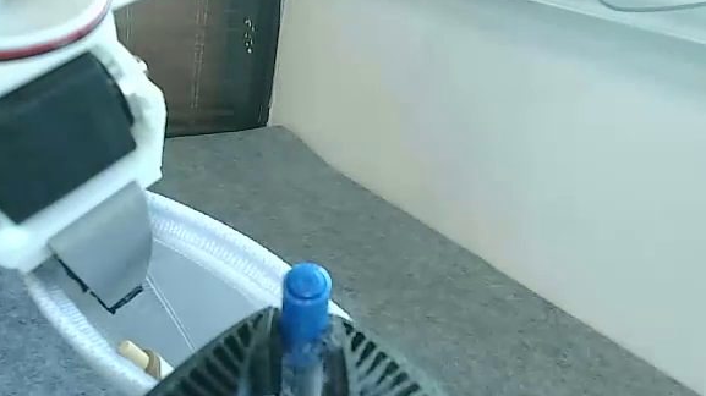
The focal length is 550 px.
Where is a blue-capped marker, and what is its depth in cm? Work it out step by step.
Location: (306, 281)
Edge pixels: (281, 335), (328, 336)
Span in the image = √((328 − 281)² + (336 − 335)²) = 47 px
Physical span ≈ 1.0 cm
Distance = focal length × physical span ÷ span in the image = 550 × 1.0 ÷ 47 = 11.7 cm
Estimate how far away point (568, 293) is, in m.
0.478
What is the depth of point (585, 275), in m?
0.465
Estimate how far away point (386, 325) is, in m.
0.415
